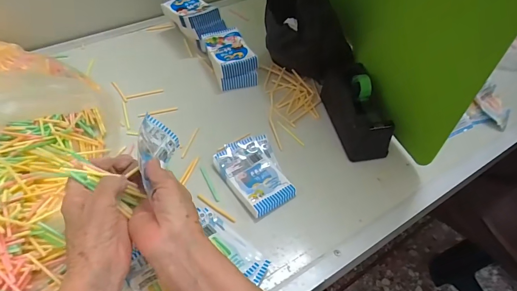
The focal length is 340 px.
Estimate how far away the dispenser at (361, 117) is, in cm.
52.4
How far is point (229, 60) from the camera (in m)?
0.591
